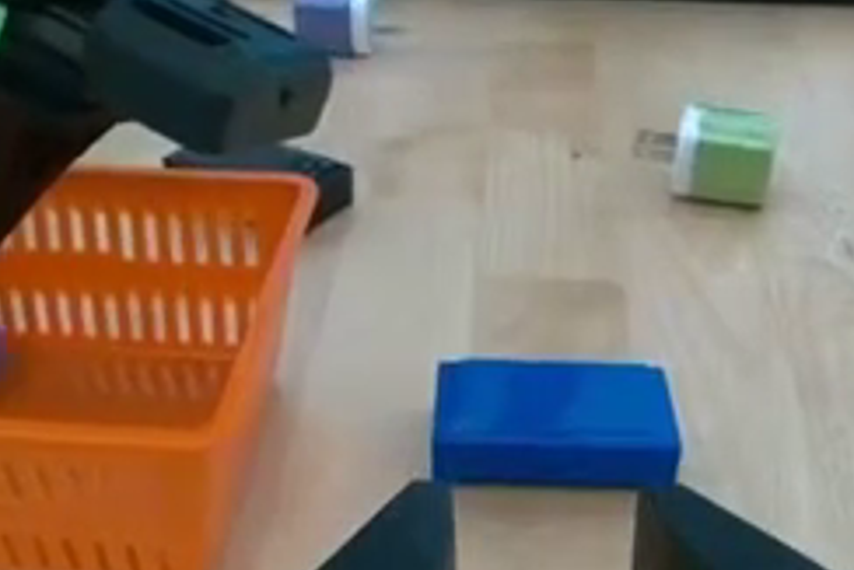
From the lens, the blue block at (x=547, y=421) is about 287 mm away.
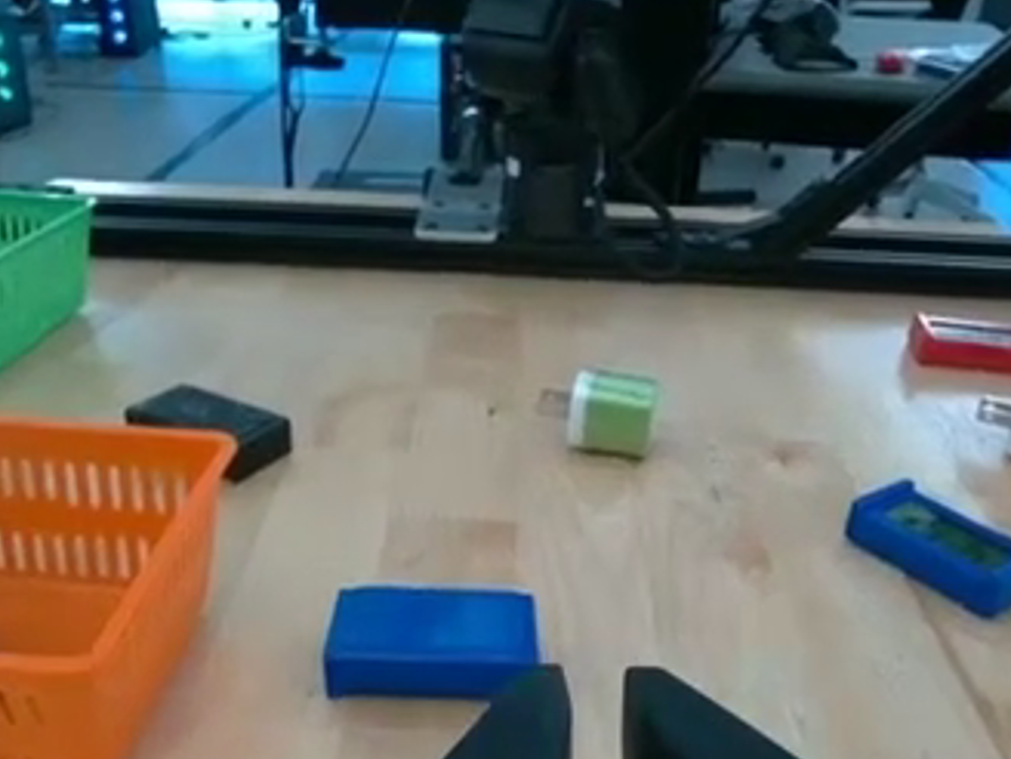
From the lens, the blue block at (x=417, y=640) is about 290 mm away.
